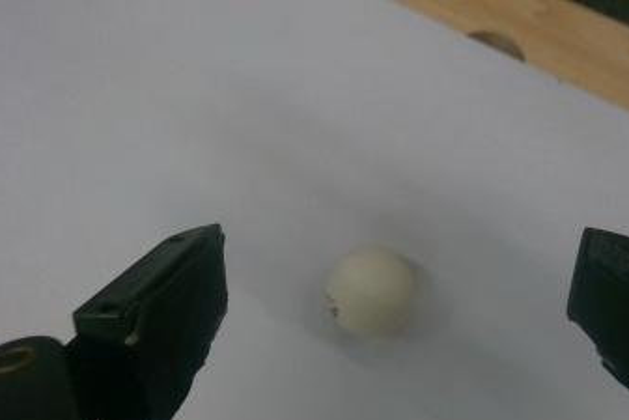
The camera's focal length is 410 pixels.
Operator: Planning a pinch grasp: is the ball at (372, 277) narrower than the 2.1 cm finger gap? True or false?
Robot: False
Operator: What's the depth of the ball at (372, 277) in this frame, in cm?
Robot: 17.2 cm
